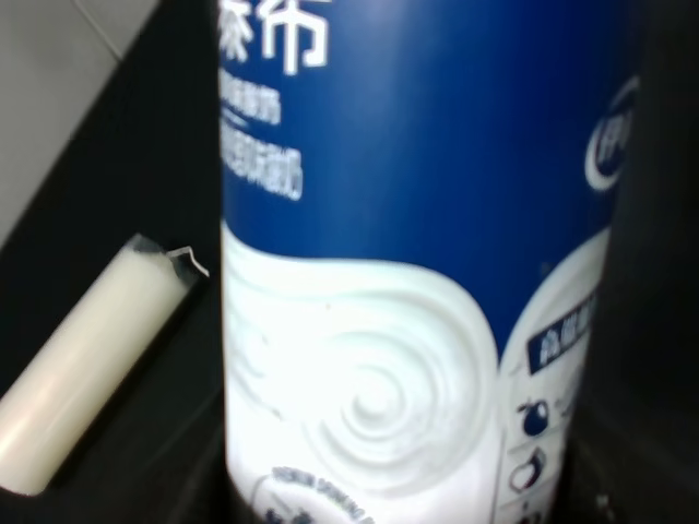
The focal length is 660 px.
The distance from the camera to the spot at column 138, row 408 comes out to 415 millimetres.
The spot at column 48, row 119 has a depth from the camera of 476 millimetres.
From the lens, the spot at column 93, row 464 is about 407 millimetres away.
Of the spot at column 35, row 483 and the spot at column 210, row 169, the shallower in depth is the spot at column 35, row 483.
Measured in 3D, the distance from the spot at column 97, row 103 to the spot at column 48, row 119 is 38 millimetres.
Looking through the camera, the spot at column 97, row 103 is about 497 millimetres away.
